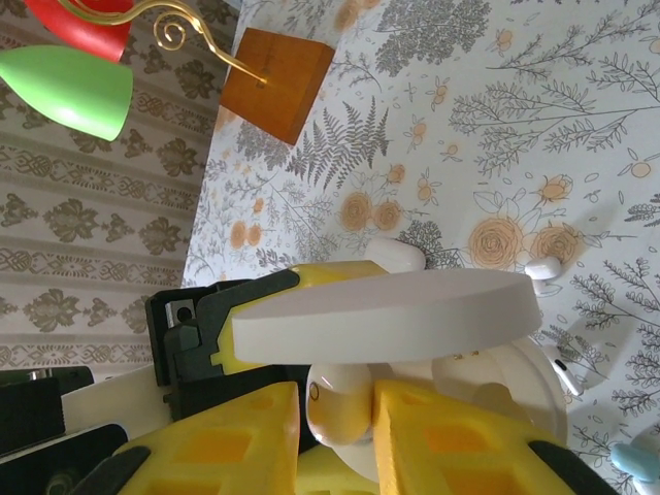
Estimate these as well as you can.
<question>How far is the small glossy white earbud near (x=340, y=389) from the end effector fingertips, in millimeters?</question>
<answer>about 6 millimeters</answer>
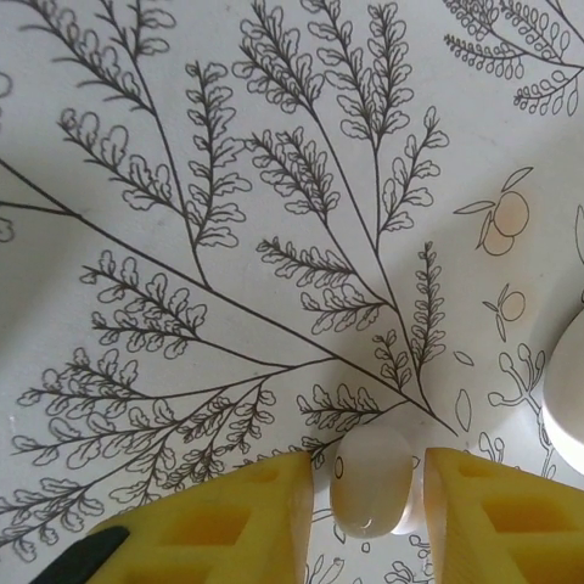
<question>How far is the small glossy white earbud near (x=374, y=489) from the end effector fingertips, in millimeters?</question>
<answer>about 5 millimeters</answer>
